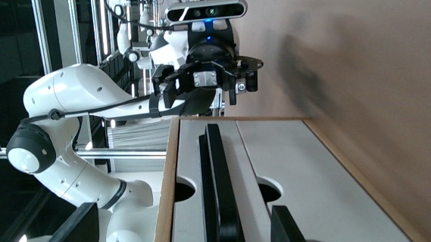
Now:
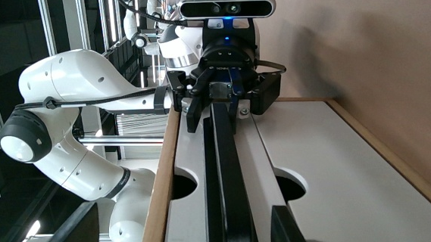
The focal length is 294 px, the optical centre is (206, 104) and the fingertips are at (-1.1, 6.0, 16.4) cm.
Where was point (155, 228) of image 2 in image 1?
[164, 222]
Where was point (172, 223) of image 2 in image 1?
[177, 219]
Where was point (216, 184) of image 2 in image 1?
[211, 188]
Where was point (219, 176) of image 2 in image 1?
[213, 182]
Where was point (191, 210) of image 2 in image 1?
[191, 210]
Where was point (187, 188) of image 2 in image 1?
[187, 194]
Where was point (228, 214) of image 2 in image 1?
[220, 209]
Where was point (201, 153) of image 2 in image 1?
[198, 165]
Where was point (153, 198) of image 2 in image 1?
[161, 198]
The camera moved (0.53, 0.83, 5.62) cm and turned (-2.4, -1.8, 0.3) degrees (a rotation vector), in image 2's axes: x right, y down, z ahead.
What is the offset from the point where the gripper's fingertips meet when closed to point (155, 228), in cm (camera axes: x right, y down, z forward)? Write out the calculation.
Match in image 1: (164, 222)
Lens distortion: small
With the camera's turn undone = (164, 222) rotated by (2.4, 1.8, -0.3) degrees = (175, 208)
Shift in x = 175 - 155 = 20 px
Pixels from centre = 175 - 206 = -31 px
Depth = (focal length * move right - pixels from centre * move ahead) / shift = (294 * 0.53 - (-31) * 5.62) / 20 = (155.82 - (-174.22)) / 20 = 330.04 / 20 = 16.5 cm
Right of the camera = (x - centre x) * depth / focal length = (155 - 206) * 16.5 / 294 = -2.9 cm
Down from the camera = (y - centre y) * depth / focal length = (228 - 104) * 16.5 / 294 = 7.0 cm
Offset = (right, down, depth) - fingertips = (-2.9, 7.0, 16.5) - (-1.1, 6.0, 16.4) = (-1.8, 1.0, 0.1) cm
Between the fingers? maybe
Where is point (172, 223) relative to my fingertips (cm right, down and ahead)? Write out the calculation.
Match in image 1: (177, 219)
Lens distortion: small
With the camera's turn undone = (177, 219) rotated by (2.4, 1.8, -0.3) degrees = (187, 205)
Shift in y = 205 - 223 = -18 px
Pixels from centre = 205 - 104 = 101 px
Depth = (focal length * move down - pixels from centre * move ahead) / shift = (294 * 0.83 - 101 * 5.62) / (-18) = (244.02 - 567.62) / (-18) = -323.6 / (-18) = 18.0 cm
Right of the camera = (x - centre x) * depth / focal length = (172 - 206) * 18.0 / 294 = -2.1 cm
Down from the camera = (y - centre y) * depth / focal length = (223 - 104) * 18.0 / 294 = 7.3 cm
Offset = (right, down, depth) - fingertips = (-2.1, 7.3, 18.0) - (-1.1, 6.0, 16.4) = (-1.0, 1.3, 1.6) cm
Between the fingers? maybe
